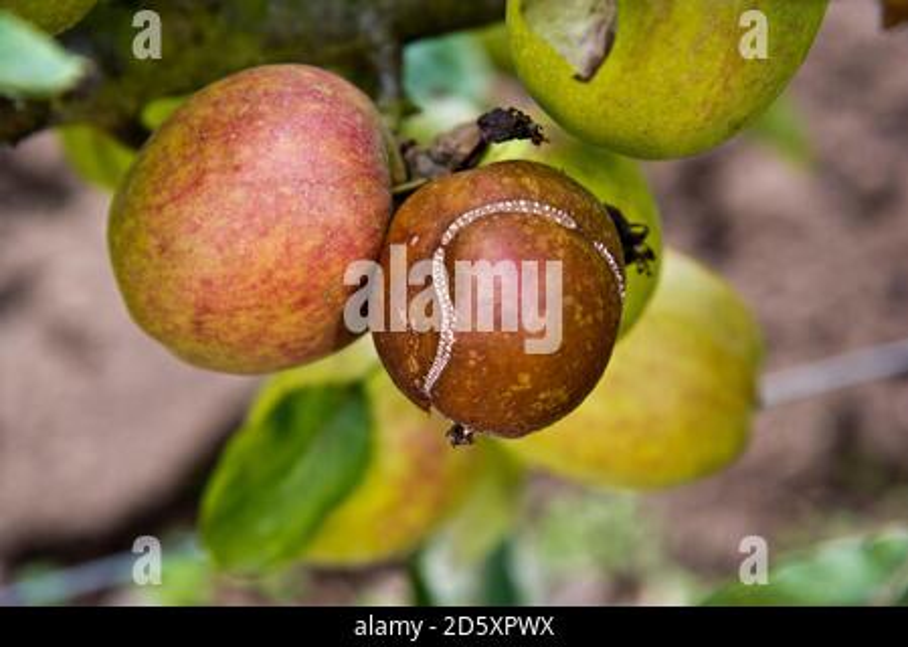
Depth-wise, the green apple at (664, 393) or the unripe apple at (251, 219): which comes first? unripe apple
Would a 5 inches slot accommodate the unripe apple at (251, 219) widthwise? Yes
